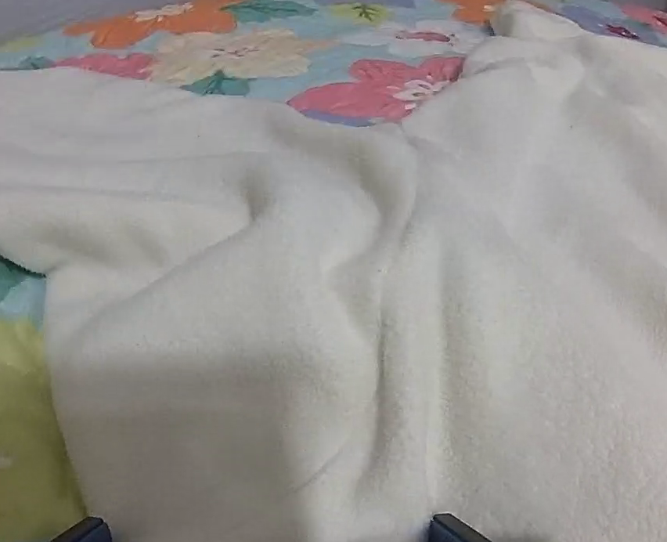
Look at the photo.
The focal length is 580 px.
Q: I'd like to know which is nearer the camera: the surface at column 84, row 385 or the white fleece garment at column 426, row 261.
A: The surface at column 84, row 385 is nearer.
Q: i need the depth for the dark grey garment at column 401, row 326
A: I can't tell, because I don't see any dark grey garment.
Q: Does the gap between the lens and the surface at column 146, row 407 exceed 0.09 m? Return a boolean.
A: true
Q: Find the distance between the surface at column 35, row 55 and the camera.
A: The surface at column 35, row 55 sits about 0.481 m away.
